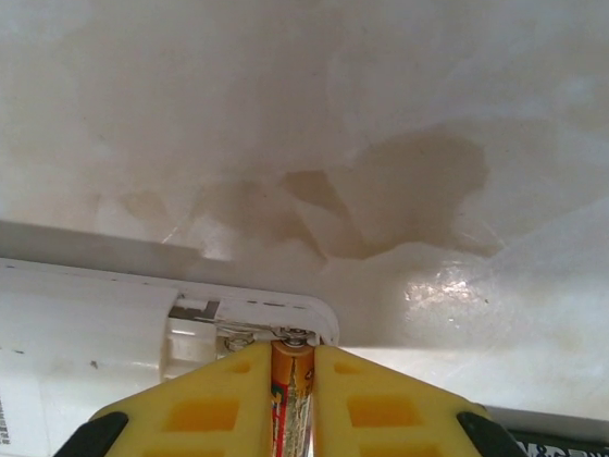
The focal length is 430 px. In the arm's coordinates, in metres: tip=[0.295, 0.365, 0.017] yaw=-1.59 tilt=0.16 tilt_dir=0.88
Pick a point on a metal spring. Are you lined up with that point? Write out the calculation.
Metal spring: at (288, 340)
Going straight down, the gripper lands at: (293, 367)
Offset right in the image ~ -0.001 m
Offset up in the image ~ 0.007 m
Image right, in the arm's axes = (cos(yaw), sin(yaw)) = (cos(-1.59), sin(-1.59)) = (-0.019, -1.000)
Image up, in the arm's axes = (-sin(yaw), cos(yaw)) = (1.000, -0.019)
Move = offset right * image right + offset up * image up = -0.001 * (-0.019, -1.000) + 0.007 * (1.000, -0.019) = (0.007, 0.001) m
New position = tip + move = (0.295, 0.365) + (0.007, 0.001) = (0.302, 0.366) m
Distance to move = sqrt(0.007**2 + 0.001**2) = 0.007 m
Lined up (within 0.02 m)? 0.007 < 0.02, so yes
